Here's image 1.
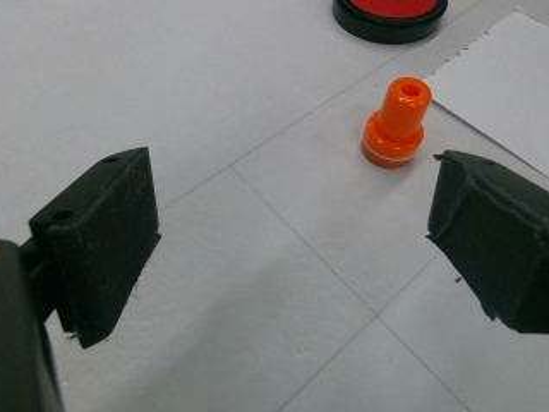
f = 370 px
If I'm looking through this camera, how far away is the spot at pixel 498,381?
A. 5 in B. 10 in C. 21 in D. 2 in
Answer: A
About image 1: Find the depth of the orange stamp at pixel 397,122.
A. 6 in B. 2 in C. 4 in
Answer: A
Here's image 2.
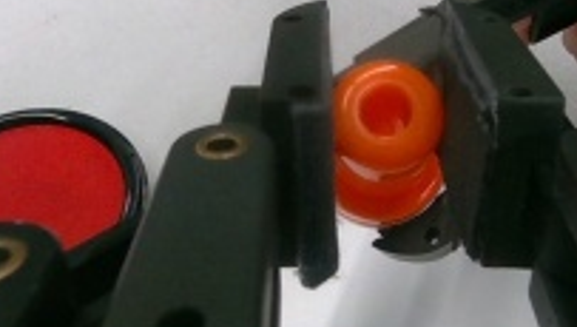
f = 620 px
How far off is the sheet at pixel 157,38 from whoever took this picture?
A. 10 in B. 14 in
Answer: A
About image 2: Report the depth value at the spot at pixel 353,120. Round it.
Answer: 4 in
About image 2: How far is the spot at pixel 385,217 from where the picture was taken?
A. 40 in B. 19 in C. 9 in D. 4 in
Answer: D
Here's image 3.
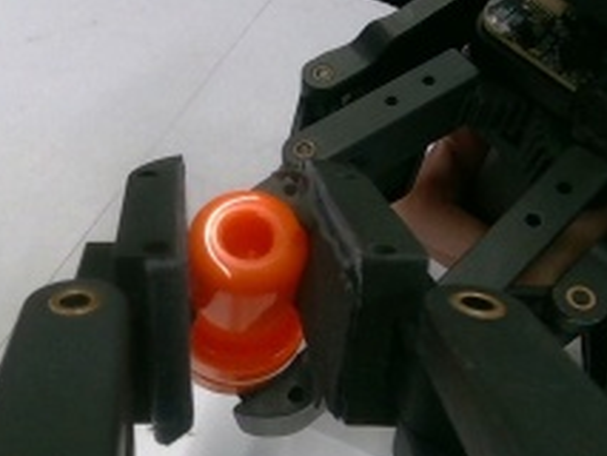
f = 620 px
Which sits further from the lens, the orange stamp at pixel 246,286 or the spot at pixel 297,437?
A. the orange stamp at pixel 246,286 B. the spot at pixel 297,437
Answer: B
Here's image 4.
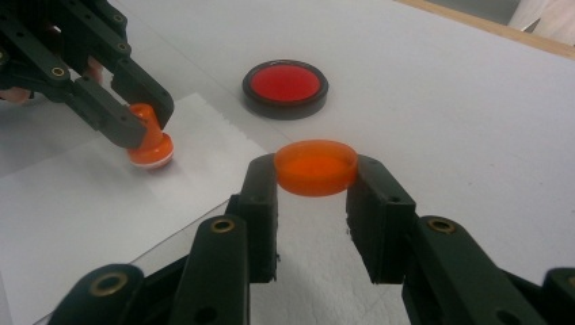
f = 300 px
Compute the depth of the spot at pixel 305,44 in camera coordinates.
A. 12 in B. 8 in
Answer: A
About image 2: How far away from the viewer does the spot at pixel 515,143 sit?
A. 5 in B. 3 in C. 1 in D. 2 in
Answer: B
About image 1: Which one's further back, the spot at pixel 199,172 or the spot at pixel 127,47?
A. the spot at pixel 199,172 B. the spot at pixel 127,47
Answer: B
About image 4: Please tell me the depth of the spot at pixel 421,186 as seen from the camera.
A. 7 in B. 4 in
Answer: A
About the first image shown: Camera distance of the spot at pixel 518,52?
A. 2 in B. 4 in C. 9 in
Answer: C
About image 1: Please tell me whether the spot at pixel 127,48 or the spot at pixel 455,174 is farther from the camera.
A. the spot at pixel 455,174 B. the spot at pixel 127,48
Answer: B
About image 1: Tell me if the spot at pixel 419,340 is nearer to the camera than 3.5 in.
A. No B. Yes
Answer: A
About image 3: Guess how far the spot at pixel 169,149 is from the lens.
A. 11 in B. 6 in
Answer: A
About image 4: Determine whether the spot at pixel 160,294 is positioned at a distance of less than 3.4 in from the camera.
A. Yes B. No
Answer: A
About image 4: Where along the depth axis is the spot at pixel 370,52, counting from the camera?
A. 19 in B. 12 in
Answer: B
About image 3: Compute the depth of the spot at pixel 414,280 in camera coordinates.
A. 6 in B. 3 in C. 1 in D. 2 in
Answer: B
